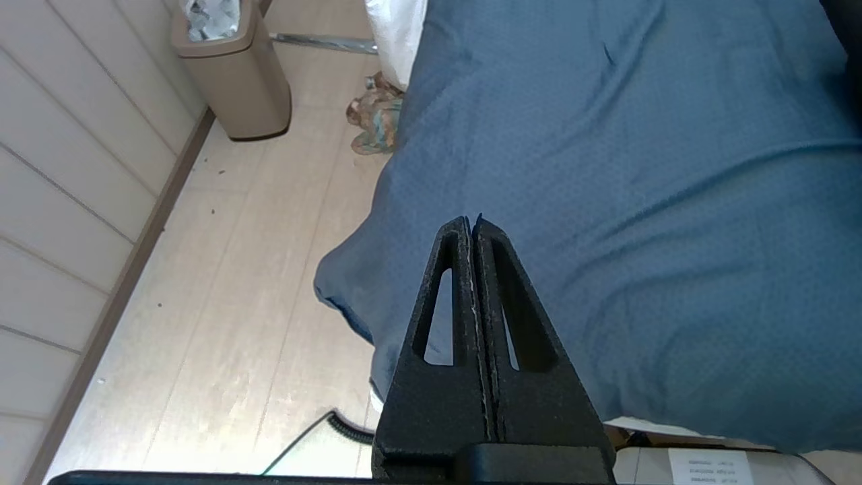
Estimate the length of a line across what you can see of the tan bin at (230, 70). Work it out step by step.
Real size ≈ 21.8 cm
Edge pixels: (197, 84), (274, 54)
Apparent size = √((274 − 197)² + (84 − 54)²) = 83 px
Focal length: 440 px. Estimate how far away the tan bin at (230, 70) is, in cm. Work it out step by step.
Depth = focal length × real size ÷ apparent size = 440 × 21.8 ÷ 83 = 115.6 cm
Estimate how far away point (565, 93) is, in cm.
42.7
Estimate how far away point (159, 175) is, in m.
1.242
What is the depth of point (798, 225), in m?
0.360
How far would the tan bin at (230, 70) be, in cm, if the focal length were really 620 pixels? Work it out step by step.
Depth = focal length × real size ÷ apparent size = 620 × 21.8 ÷ 83 = 162.8 cm
